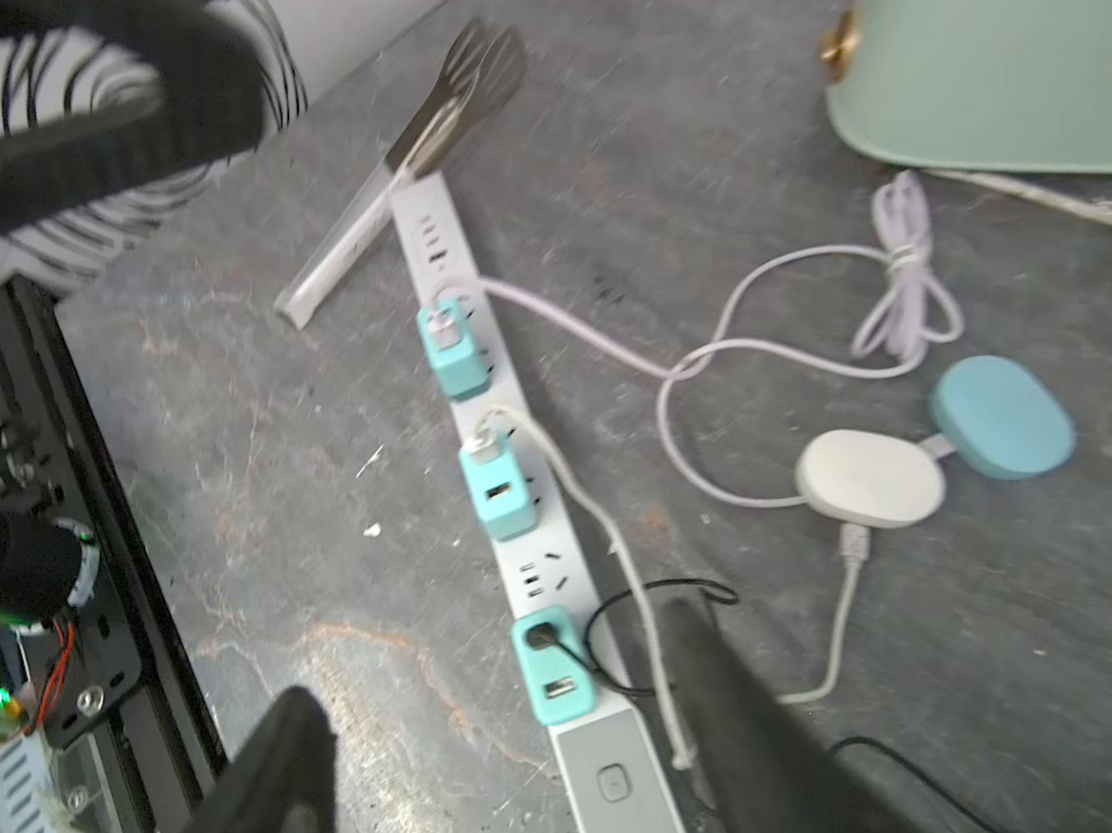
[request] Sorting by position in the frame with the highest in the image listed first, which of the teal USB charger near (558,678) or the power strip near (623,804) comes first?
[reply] The teal USB charger.
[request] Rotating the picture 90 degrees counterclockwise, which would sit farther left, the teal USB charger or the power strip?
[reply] The teal USB charger.
